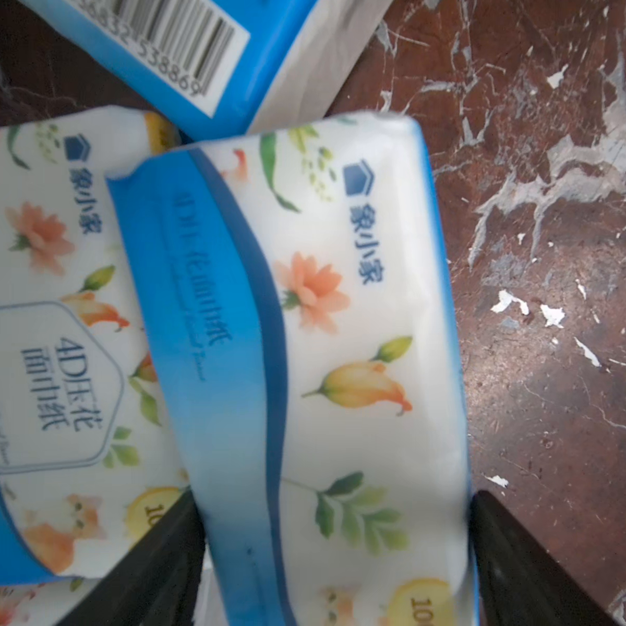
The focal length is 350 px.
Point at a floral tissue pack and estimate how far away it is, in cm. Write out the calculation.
Location: (332, 326)
Endpoints: (170, 415), (459, 359)
Size in pixels = √((459 - 170)² + (415 - 359)²) = 294 px
Physical size ≈ 6.7 cm
Depth = focal length · physical size / size in pixels = 350 · 6.7 / 294 = 8.0 cm
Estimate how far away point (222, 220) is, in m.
0.069
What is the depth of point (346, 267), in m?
0.071
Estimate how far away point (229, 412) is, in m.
0.079
